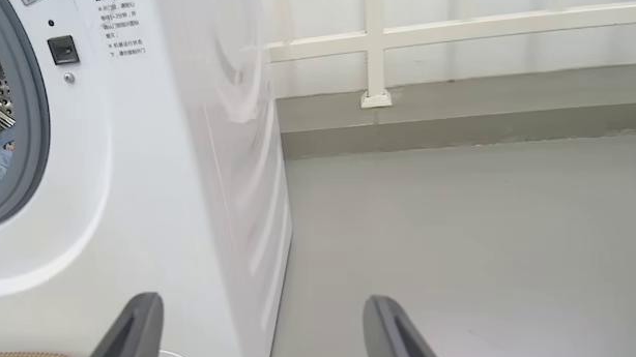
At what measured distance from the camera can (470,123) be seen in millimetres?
1130

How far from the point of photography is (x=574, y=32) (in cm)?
125.6

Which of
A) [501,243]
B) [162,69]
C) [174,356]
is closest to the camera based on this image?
[162,69]

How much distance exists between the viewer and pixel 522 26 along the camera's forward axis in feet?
3.768

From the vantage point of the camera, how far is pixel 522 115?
1118 mm

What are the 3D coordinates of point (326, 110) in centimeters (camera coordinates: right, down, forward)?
(1.8, -15.9, 122.0)

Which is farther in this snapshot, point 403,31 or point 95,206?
point 403,31

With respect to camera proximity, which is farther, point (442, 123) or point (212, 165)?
point (442, 123)

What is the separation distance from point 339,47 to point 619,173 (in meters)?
0.597

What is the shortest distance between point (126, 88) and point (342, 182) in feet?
2.393

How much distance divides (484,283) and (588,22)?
0.701 m

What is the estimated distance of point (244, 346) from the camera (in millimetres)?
520

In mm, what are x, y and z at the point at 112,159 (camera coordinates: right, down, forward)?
(-175, -17, 413)

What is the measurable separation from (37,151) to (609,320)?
2.271 ft

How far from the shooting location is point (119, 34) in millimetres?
365

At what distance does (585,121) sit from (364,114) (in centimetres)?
44.6

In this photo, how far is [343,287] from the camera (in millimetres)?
775

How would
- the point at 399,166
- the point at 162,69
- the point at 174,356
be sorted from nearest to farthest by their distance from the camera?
1. the point at 162,69
2. the point at 174,356
3. the point at 399,166

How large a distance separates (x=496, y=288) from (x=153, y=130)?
0.549 metres

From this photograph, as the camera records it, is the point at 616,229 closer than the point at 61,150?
No

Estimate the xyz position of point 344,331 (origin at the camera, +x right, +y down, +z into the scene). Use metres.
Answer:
(0.036, 0.211, 0.689)

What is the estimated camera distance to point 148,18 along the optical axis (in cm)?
36.0

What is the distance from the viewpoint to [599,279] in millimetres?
737
